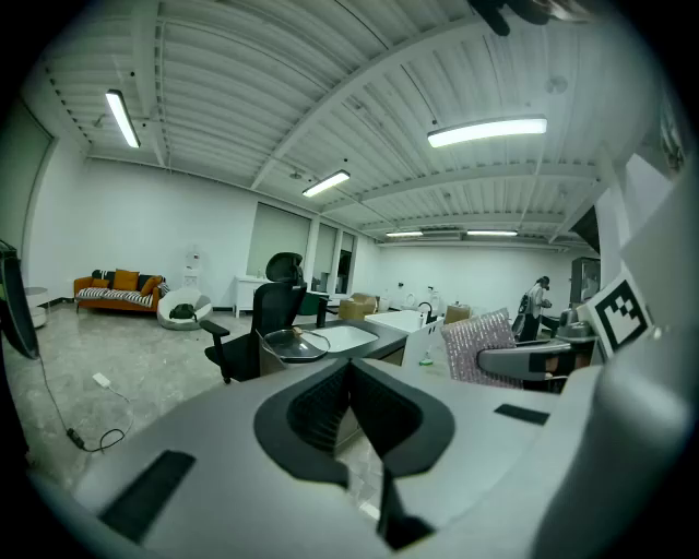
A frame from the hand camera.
What's the distance to the point at (437, 193) from the camera position, in feet? Just the number.
9.2
Is the point at (346, 222) nearer to the camera than the point at (304, 201), or the other way round?
point at (304, 201)
Camera distance of the point at (399, 130), in feet? Just the number.
5.0
distance from camera to the point at (418, 269), in feet? Just the number.
17.1
